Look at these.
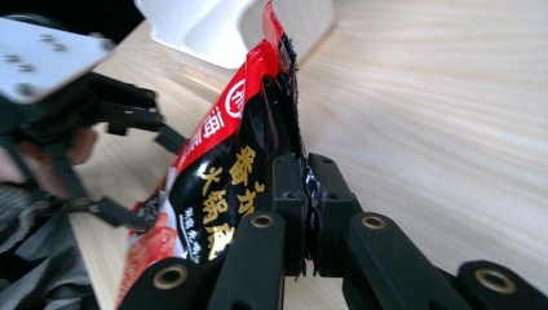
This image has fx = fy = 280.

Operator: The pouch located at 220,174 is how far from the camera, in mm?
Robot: About 155 mm.
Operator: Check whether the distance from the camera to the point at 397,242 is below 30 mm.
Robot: No.
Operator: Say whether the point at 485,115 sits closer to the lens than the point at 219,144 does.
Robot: No.
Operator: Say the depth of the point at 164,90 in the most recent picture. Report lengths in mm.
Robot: About 396 mm.
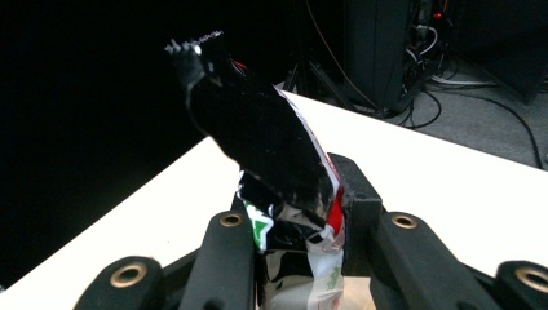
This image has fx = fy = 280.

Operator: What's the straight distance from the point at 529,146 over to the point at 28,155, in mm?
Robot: About 1630 mm.
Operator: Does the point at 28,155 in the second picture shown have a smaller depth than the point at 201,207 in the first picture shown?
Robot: No.
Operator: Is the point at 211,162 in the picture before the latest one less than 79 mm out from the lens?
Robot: No.
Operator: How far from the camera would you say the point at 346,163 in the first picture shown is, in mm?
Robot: About 214 mm.
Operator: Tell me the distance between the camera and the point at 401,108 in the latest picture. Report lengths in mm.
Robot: About 1284 mm.
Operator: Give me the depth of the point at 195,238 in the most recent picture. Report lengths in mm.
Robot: About 332 mm.
